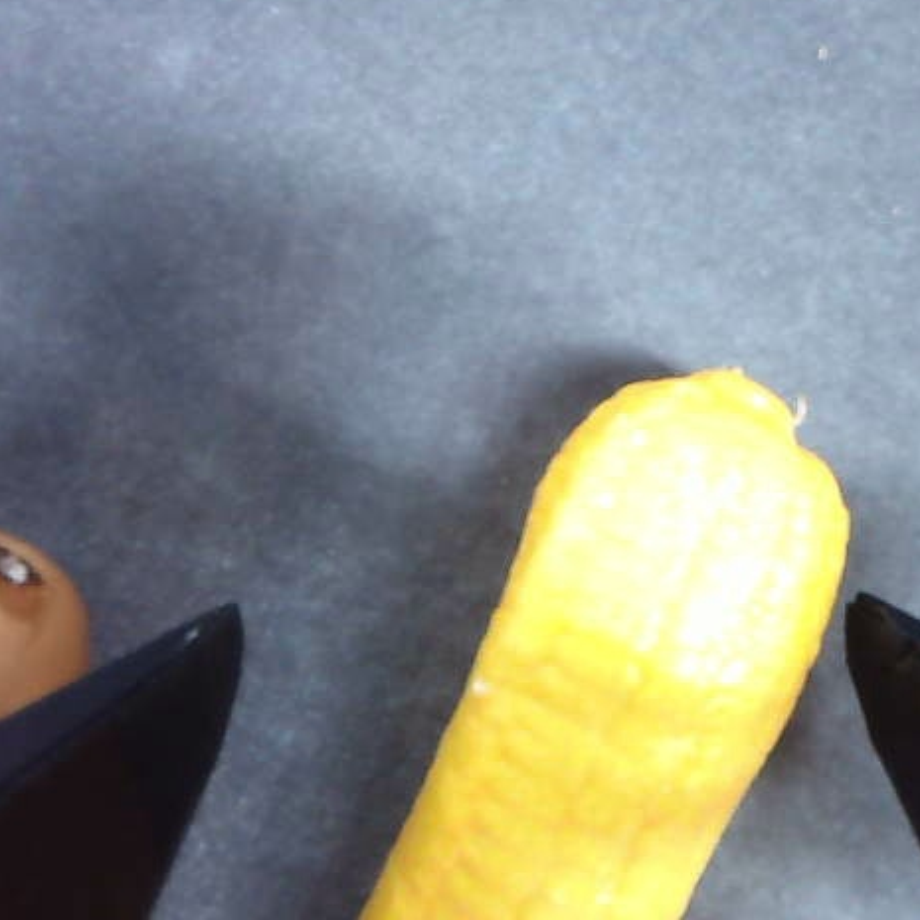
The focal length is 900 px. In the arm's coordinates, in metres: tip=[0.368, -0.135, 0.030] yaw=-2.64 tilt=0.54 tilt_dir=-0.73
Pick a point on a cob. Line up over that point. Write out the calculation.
Cob: pixel (642, 645)
Going straight down, the gripper lands at: (546, 628)
Error right in the image ≈ 0.016 m
Error up in the image ≈ -0.001 m
Image right, in the arm's axes = (cos(yaw), sin(yaw)) = (cos(-2.64), sin(-2.64)) = (-0.877, -0.481)
Image up, in the arm's axes = (-sin(yaw), cos(yaw)) = (0.481, -0.877)
Move = error right * image right + error up * image up = 0.016 * (-0.877, -0.481) + (-0.001) * (0.481, -0.877) = (-0.015, -0.007) m
New position = tip + move = (0.368, -0.135) + (-0.015, -0.007) = (0.353, -0.142) m
Distance to move = sqrt((-0.015)^2 + (-0.007)^2) = 0.017 m
Lined up before the move (within 0.02 m)? 0.017 < 0.02, so yes
